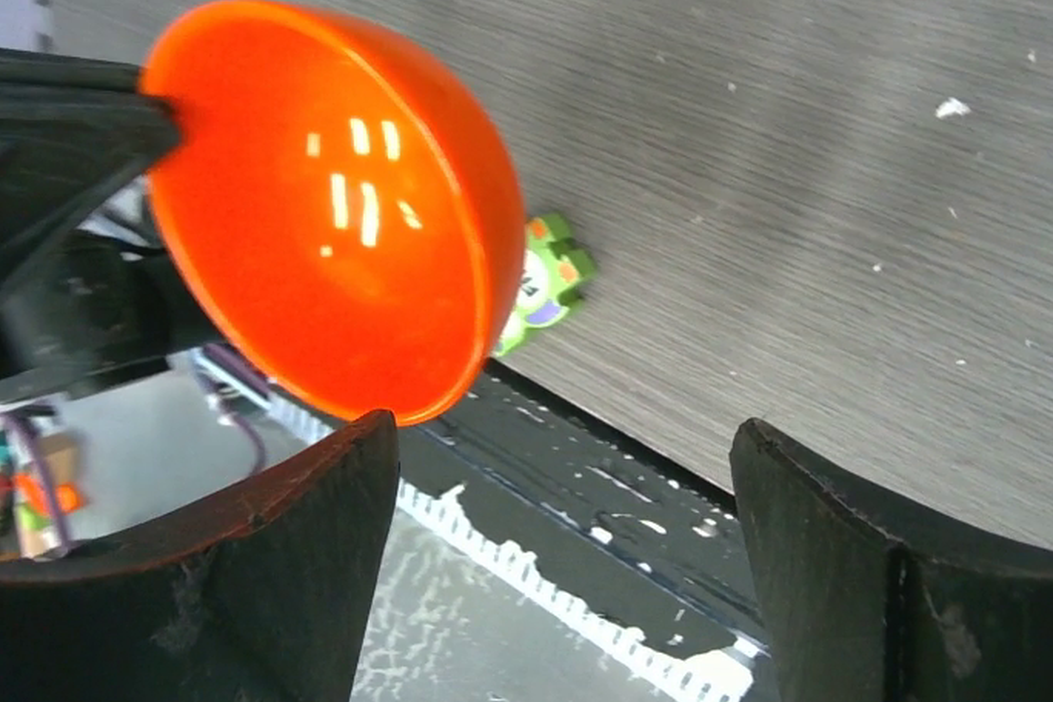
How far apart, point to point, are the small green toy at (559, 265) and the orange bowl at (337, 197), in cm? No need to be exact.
13

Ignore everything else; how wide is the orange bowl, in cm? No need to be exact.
11

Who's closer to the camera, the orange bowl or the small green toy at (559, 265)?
orange bowl

